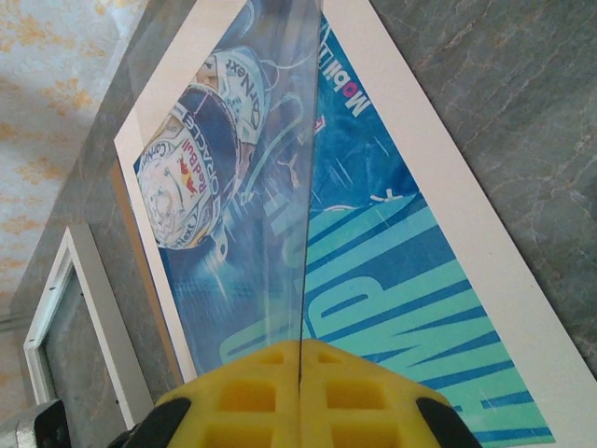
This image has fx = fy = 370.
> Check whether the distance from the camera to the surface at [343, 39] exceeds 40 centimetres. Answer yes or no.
no
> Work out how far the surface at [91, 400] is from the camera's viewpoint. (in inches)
It's 19.8 inches away.
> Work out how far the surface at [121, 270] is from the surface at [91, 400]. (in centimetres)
Looks like 23.0 centimetres.
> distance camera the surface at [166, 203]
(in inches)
About 13.3 inches.
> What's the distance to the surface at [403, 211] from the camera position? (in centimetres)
It's 18.9 centimetres away.
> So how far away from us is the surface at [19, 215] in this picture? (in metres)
0.553 metres from the camera.
